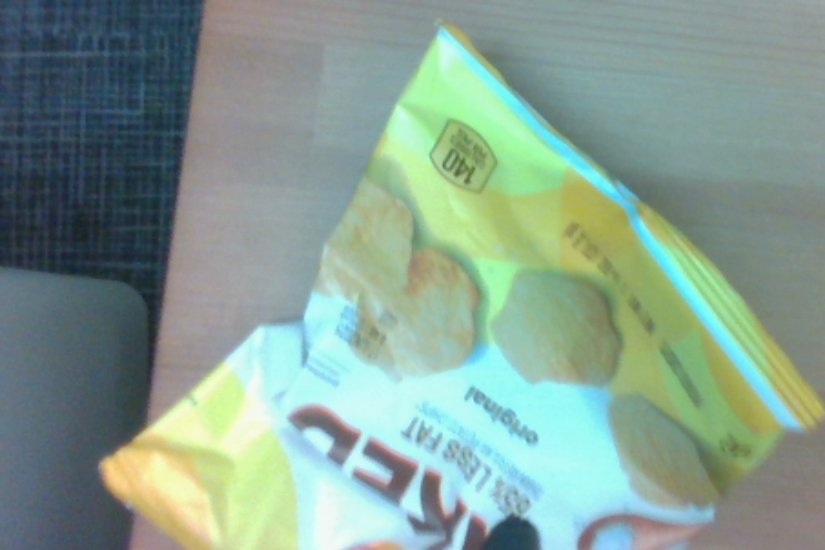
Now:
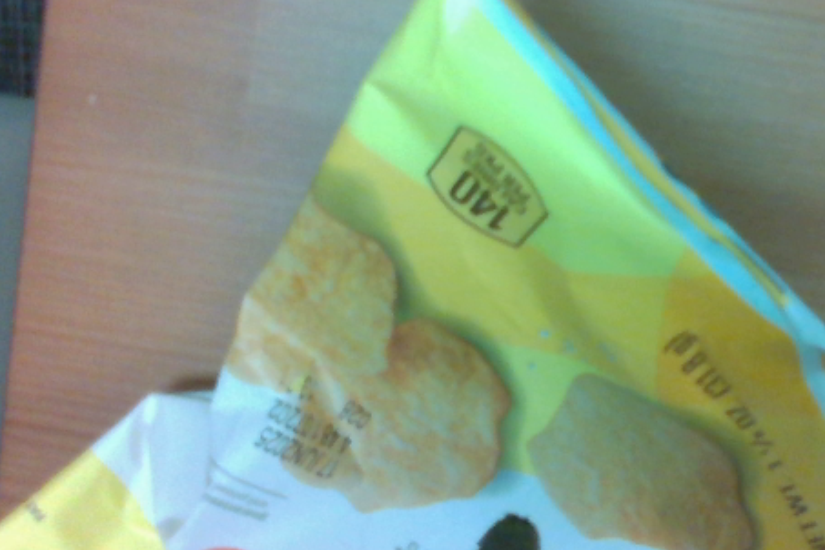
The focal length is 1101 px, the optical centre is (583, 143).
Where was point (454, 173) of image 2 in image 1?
[445, 152]
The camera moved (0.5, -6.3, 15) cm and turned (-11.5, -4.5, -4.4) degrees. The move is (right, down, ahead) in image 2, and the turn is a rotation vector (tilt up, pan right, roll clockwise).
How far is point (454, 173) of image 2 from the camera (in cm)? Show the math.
In image 1: (445, 152)
Lens distortion: small
Without the rotation = (445, 152) rotated by (11.5, 4.5, 4.4) degrees = (539, -78)
Parallax in y = -78 - 173 = -251 px
Pixels from centre = -78 - 143 = -221 px
Depth = (focal length * move down - pixels from centre * move ahead) / parallax = (1101 * (-6.3) - (-221) * 15) / (-251) = (-6936.3 - (-3315)) / (-251) = -3621.3 / (-251) = 14.4 cm
